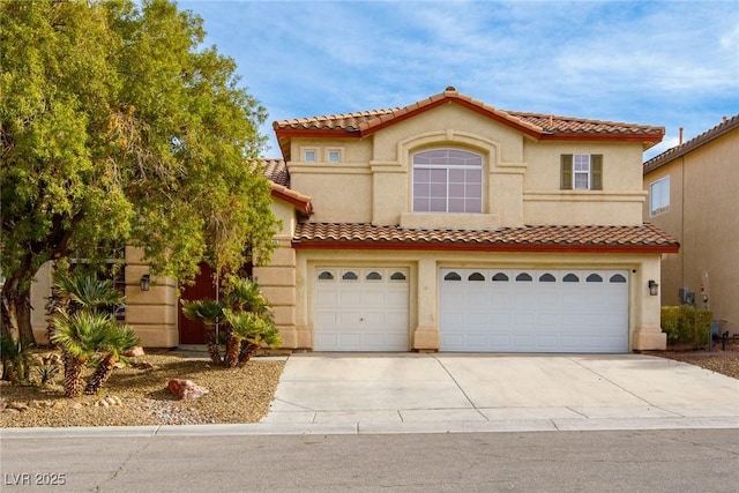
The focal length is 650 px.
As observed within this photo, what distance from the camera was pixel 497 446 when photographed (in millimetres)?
8305

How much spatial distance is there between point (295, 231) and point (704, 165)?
13.1 metres

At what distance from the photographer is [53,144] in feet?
28.8

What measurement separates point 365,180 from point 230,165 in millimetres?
6517

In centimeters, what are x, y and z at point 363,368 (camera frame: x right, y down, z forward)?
(-14, 261, 1395)

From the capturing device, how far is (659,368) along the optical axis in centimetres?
1409

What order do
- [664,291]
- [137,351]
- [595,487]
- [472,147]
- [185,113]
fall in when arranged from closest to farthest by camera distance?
1. [595,487]
2. [185,113]
3. [137,351]
4. [472,147]
5. [664,291]

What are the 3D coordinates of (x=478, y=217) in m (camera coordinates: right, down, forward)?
(2.86, -0.76, 17.17)

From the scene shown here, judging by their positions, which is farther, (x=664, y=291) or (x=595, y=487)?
(x=664, y=291)

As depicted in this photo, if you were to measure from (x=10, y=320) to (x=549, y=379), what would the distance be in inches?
394

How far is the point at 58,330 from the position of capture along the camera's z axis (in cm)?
1002

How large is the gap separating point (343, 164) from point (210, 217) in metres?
6.01

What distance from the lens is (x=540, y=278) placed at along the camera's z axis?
54.8 feet

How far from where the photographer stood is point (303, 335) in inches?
629

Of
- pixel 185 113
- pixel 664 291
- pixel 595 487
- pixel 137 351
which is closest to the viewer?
pixel 595 487

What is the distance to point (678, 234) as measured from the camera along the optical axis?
21.9 meters

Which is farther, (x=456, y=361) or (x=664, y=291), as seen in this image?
(x=664, y=291)

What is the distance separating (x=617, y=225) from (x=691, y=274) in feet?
17.0

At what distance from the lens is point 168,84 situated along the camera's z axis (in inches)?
411

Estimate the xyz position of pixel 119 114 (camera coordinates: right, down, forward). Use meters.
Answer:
(-3.90, -2.05, 10.20)

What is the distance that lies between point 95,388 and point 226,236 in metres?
3.49

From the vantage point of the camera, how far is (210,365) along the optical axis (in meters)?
13.7

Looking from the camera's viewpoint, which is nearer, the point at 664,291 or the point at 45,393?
the point at 45,393
